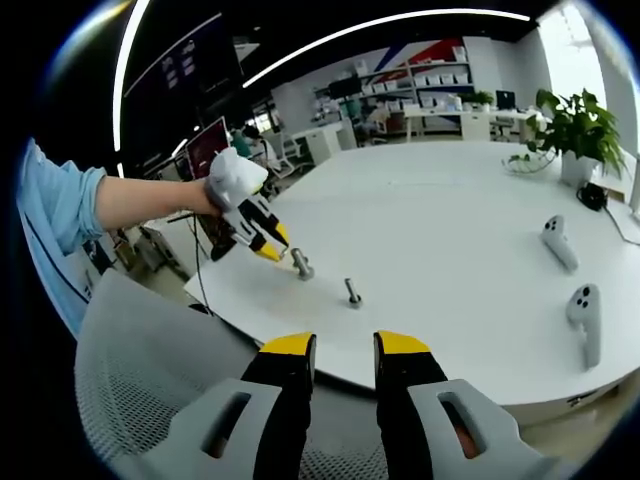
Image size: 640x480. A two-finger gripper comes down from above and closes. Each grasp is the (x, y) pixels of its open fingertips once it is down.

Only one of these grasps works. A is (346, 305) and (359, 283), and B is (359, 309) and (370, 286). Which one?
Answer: A

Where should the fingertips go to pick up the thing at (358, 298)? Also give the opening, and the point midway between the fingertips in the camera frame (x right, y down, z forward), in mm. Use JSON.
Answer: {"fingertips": [[345, 308], [359, 281]], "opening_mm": 55, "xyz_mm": [27, 85, 326]}

